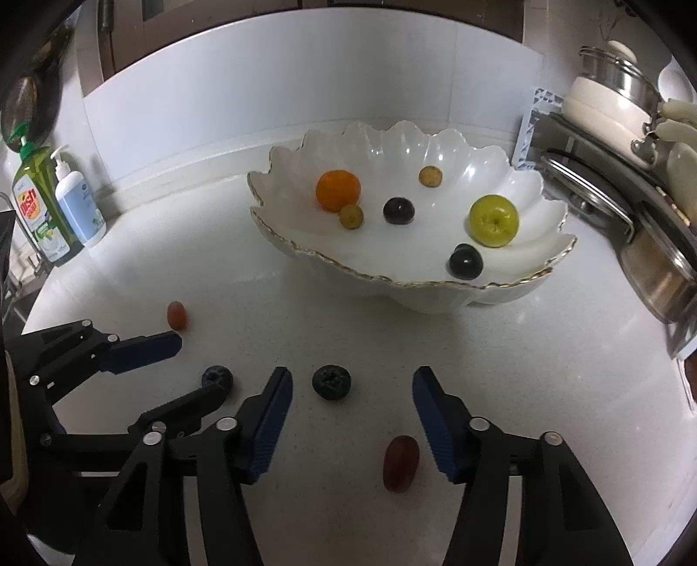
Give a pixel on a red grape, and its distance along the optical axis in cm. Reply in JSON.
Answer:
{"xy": [400, 463], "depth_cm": 11.7}

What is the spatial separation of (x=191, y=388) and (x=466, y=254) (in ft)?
0.723

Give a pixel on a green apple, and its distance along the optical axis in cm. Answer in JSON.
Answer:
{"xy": [493, 221], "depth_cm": 19.9}

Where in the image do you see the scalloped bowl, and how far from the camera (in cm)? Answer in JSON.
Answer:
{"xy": [305, 250], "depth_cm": 13.0}

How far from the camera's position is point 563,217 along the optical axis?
0.169 meters

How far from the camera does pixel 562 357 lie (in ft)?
0.525

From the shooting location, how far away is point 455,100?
1.022 ft

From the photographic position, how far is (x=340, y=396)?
0.146 meters

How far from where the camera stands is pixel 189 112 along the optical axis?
0.263 metres

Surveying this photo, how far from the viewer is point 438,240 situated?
0.760 ft

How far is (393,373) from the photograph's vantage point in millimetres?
163

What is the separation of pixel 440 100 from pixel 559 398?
414mm

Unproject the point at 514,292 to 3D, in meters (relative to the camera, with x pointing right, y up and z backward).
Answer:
(0.092, 0.004, -0.133)

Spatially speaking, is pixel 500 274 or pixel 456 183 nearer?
pixel 500 274

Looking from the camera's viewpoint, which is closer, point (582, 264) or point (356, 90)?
point (582, 264)

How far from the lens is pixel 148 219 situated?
0.987 ft

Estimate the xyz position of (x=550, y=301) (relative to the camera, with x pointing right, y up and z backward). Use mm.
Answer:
(178, -2, -195)

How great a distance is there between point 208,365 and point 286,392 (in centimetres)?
9.8

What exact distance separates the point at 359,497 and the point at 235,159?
1.378ft

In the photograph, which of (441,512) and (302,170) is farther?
(302,170)
